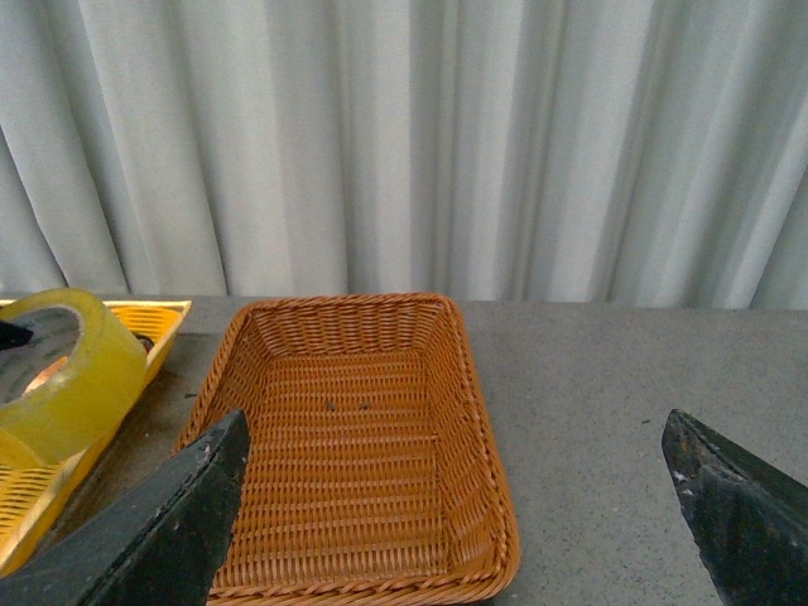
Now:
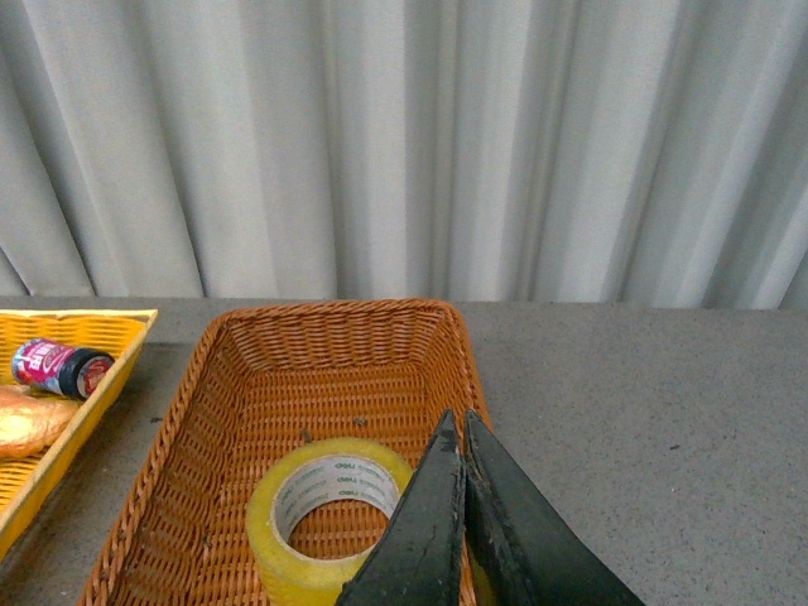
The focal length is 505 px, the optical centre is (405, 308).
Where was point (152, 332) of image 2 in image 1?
[184, 322]
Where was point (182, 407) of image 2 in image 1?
[216, 378]
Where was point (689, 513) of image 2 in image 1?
[655, 473]
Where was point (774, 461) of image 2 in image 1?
[732, 433]
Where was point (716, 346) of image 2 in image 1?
[690, 339]
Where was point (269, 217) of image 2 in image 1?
[288, 222]
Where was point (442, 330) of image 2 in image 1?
[441, 319]
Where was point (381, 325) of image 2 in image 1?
[388, 315]
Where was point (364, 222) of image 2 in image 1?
[372, 227]
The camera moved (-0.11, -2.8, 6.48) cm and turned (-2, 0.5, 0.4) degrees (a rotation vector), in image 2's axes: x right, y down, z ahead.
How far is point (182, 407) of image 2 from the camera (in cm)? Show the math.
In image 1: (216, 378)
Lens distortion: small
Without the rotation = (216, 378) rotated by (2, -0.5, -0.4) degrees = (212, 362)
Disparity in y = 362 - 407 = -45 px
Pixels from centre = 362 - 308 = 54 px
Depth = (focal length × move down - pixels from centre × move ahead) / disparity = (505 × (-2.8) - 54 × 6.48) / (-45) = (-1414 - 349.92) / (-45) = -1763.92 / (-45) = 39.2 cm
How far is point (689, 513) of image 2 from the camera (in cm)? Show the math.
In image 1: (655, 473)
Lens distortion: small
Without the rotation = (655, 473) rotated by (2, -0.5, -0.4) degrees = (648, 451)
Disparity in y = 451 - 513 = -62 px
Pixels from centre = 451 - 308 = 143 px
Depth = (focal length × move down - pixels from centre × move ahead) / disparity = (505 × (-2.8) - 143 × 6.48) / (-62) = (-1414 - 926.64) / (-62) = -2340.64 / (-62) = 37.8 cm
